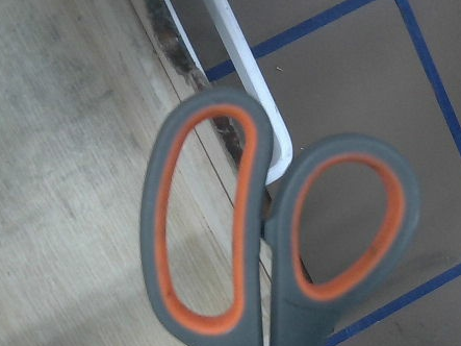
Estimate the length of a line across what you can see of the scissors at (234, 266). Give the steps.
Real span ≈ 6.4 cm
Edge pixels: (142, 220), (337, 318)
Span in pixels = √((337 − 142)² + (318 − 220)²) = 218 px
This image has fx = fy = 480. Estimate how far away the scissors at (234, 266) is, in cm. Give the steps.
Depth = focal length × real span / span in pixels = 480 × 6.4 / 218 = 14.1 cm
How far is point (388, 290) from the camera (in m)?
0.42
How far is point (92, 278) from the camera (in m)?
0.27
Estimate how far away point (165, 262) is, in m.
0.14
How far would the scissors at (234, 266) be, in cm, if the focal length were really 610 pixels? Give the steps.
Depth = focal length × real span / span in pixels = 610 × 6.4 / 218 = 17.9 cm
